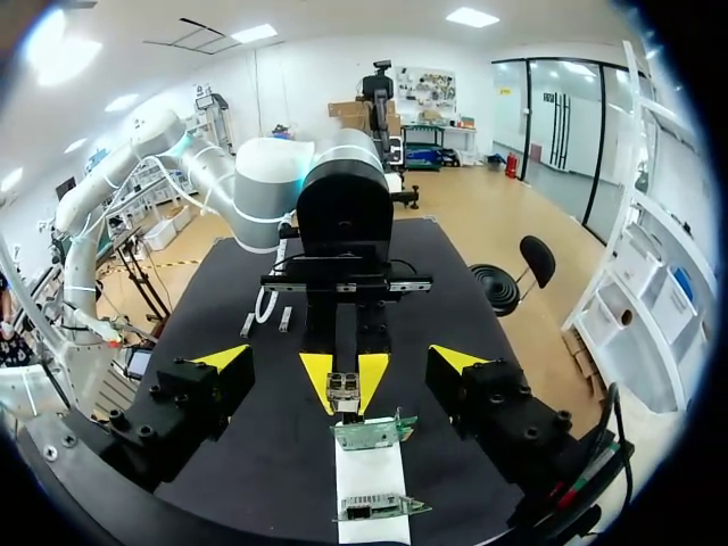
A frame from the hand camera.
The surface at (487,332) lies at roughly 351 mm from the camera.
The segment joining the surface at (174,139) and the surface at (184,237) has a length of 2710 mm.
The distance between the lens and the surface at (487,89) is 2872 mm.
